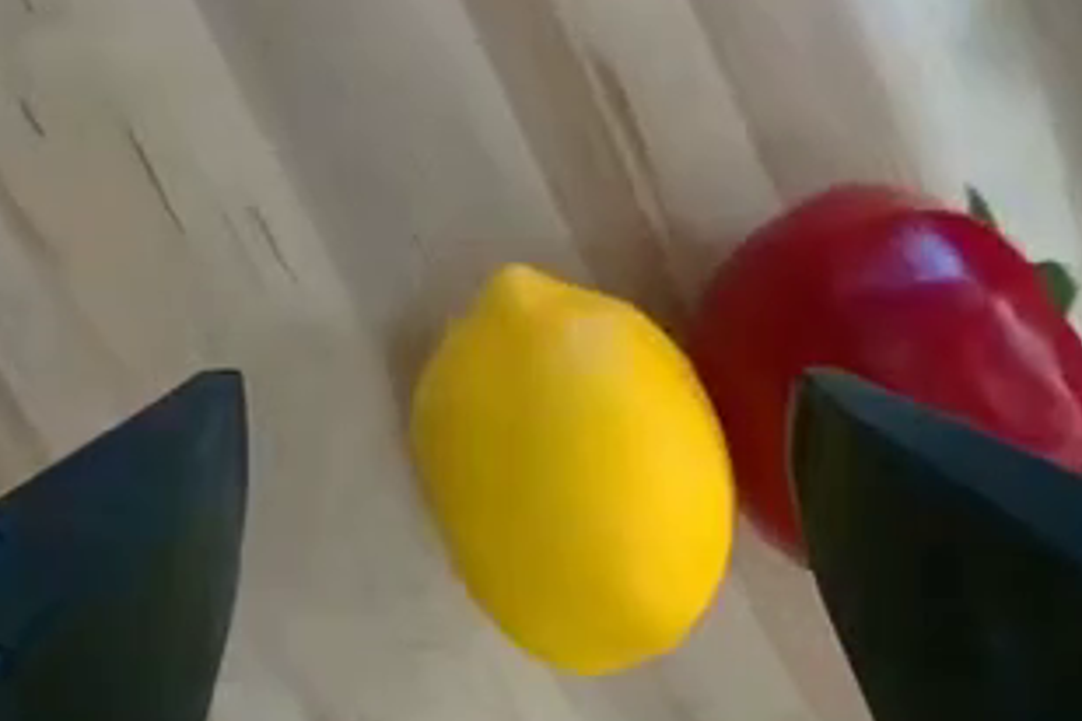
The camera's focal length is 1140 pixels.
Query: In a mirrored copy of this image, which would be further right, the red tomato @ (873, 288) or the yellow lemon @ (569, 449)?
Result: the yellow lemon
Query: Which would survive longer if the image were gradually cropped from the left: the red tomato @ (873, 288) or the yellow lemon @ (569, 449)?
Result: the red tomato
